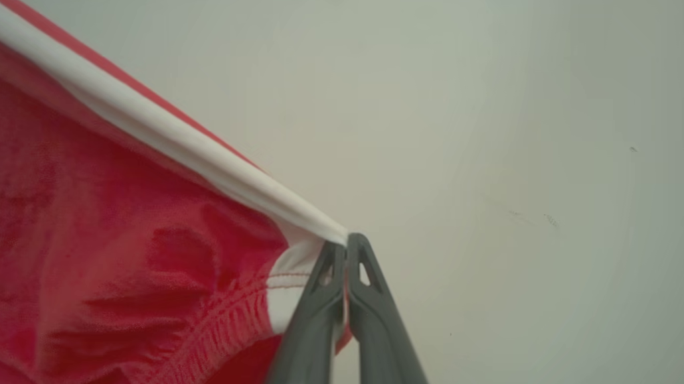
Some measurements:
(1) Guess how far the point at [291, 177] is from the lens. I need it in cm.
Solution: The camera is 33.6 centimeters from the point at [291, 177].
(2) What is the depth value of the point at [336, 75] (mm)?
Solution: The point at [336, 75] sits about 349 millimeters away.
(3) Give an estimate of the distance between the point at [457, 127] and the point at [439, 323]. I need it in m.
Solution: About 0.199 meters.
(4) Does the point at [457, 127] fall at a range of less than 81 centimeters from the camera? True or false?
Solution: True.
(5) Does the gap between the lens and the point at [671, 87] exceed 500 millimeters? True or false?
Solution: False.
